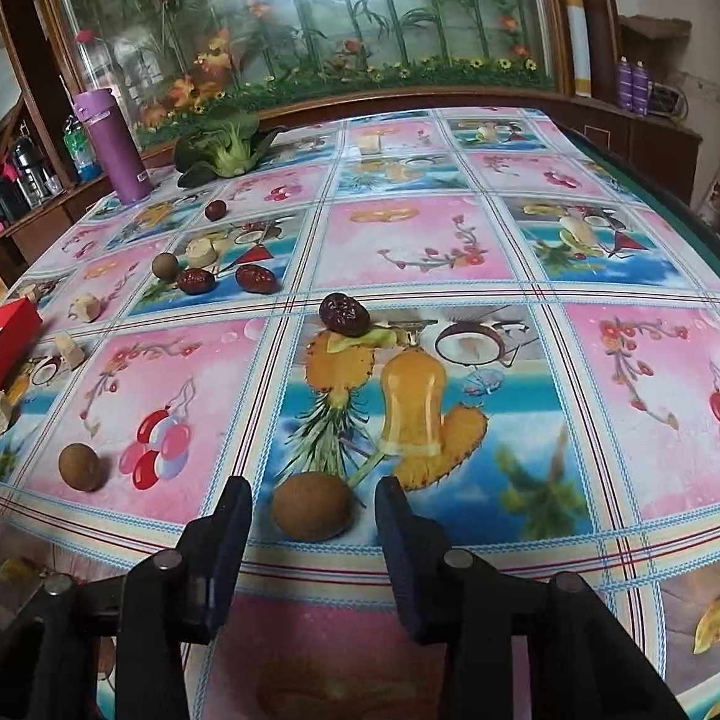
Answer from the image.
The purple flask near (98, 110) has a depth from the camera of 405 millimetres.
A gripper closing on the brown round fruit near (312, 503) needs an opening of about 26 millimetres.
The segment joining the purple flask near (98, 110) and the brown round fruit near (312, 503) has a length of 636 millimetres.
From where the picture was taken, the brown round fruit near (312, 503) is about 115 millimetres away.
